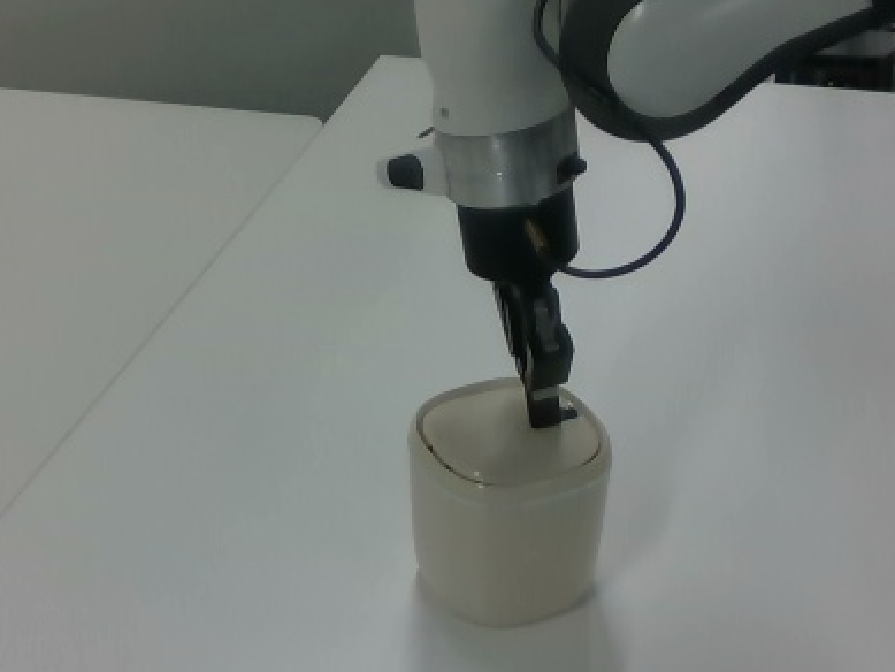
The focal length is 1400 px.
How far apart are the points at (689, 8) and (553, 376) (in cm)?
28.8
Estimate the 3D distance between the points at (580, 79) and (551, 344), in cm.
19.6
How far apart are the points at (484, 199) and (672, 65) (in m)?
0.169
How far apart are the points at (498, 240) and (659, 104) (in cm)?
16.9
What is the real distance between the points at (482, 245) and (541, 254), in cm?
3.8
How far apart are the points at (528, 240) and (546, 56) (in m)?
0.114
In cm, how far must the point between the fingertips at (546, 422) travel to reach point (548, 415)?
1.7
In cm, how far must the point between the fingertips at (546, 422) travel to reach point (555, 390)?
3.0
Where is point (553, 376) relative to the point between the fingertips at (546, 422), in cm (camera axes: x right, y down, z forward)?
-0.5, -3.0, -5.2
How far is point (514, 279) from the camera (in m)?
0.890
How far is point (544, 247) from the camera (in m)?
0.880
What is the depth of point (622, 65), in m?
0.721
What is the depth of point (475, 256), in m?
0.900
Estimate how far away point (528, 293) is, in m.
0.893
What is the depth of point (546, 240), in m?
0.877
